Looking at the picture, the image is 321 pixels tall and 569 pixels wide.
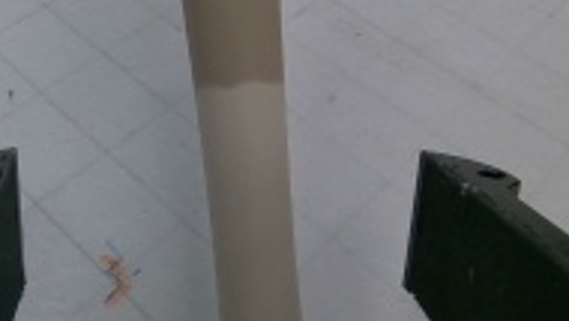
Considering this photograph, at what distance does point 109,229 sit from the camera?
0.129 meters

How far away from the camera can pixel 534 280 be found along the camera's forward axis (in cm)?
7.8

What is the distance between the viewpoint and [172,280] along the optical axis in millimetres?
125

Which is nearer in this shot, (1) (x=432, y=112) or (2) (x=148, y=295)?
(2) (x=148, y=295)

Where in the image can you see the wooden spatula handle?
(238, 106)

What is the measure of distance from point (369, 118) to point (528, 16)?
6.3 centimetres

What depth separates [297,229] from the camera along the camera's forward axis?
0.138 metres

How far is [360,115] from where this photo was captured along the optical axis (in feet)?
0.524

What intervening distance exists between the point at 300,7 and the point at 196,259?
0.082 metres

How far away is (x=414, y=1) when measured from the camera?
0.188m

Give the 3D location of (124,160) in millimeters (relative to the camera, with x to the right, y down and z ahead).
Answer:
(-35, 0, 139)

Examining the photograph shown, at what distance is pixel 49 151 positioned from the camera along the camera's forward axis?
137mm

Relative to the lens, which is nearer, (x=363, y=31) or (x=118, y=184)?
(x=118, y=184)

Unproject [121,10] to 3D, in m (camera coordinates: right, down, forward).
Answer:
(-0.043, -0.040, 0.168)

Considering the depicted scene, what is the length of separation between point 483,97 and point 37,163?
108 mm

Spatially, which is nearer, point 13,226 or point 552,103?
point 13,226

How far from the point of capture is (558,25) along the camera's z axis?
192 millimetres
